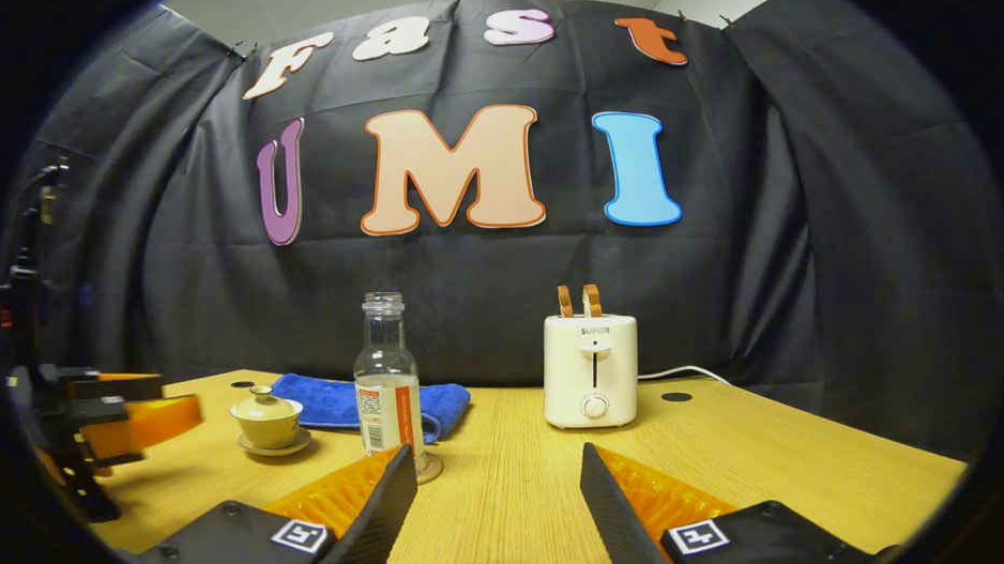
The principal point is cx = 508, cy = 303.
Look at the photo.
Find the white toaster in the camera frame (x right, y up, z backward) and report its coordinates in cm.
=> 9.5, -5.2, -39.6
